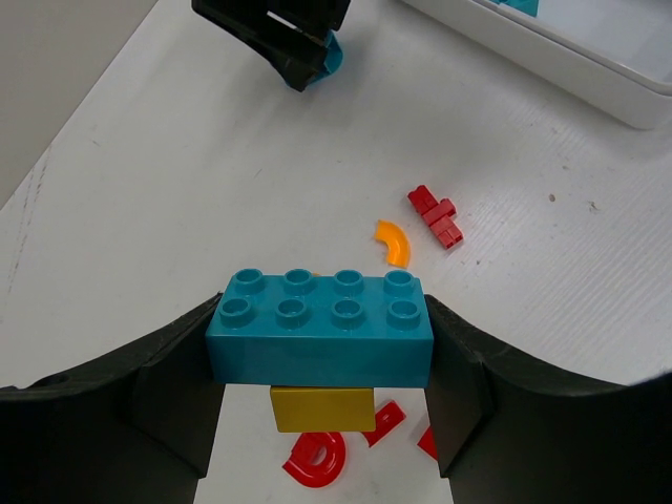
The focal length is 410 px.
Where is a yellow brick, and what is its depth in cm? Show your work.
Pixel: (322, 407)
Opposite edges: (273, 410), (374, 410)
Apparent size = 374 − 273 = 101 px
Real size ≈ 3.2 cm
Depth = focal length × real size / apparent size = 410 × 3.2 / 101 = 13.0 cm
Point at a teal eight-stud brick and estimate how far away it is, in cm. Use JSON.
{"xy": [320, 326], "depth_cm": 11.7}
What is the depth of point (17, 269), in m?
0.480
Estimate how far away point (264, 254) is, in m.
0.372
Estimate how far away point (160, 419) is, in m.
0.087
